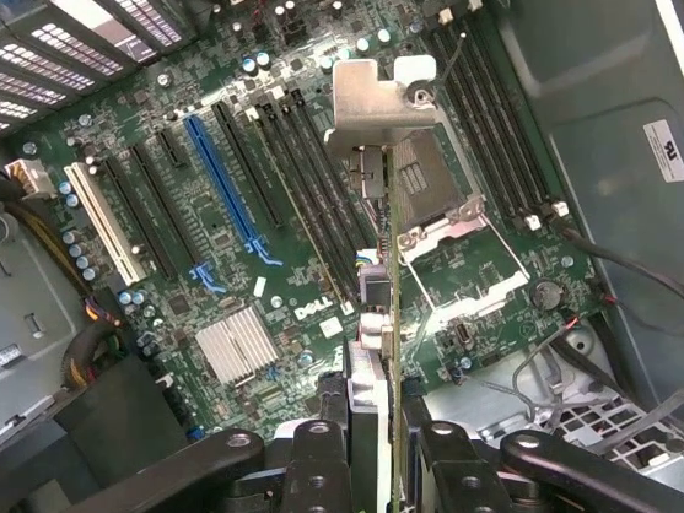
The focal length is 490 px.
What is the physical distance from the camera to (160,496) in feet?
0.28

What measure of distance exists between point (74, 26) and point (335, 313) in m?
0.23

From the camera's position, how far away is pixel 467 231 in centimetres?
32.2

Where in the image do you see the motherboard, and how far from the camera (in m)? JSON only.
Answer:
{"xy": [258, 231], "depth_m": 0.328}

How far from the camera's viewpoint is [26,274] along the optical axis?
28.7 cm

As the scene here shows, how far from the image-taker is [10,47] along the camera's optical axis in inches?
8.75

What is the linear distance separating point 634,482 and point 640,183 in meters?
0.21

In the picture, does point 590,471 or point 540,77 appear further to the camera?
point 540,77

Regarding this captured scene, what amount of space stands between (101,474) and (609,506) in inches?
8.99

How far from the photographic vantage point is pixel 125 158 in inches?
12.58

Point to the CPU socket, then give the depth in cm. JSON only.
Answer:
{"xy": [435, 183], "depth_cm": 32.6}

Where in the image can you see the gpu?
[373,293]

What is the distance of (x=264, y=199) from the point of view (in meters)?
0.32

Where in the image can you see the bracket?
(373, 101)

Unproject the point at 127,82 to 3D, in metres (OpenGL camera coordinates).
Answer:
(-0.141, 0.115, -0.314)

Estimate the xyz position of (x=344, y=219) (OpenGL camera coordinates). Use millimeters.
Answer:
(2, 25, -327)

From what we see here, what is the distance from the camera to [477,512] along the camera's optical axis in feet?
0.26

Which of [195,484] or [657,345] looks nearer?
[195,484]

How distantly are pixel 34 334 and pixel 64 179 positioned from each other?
0.353 ft

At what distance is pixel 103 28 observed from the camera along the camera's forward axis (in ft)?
0.81
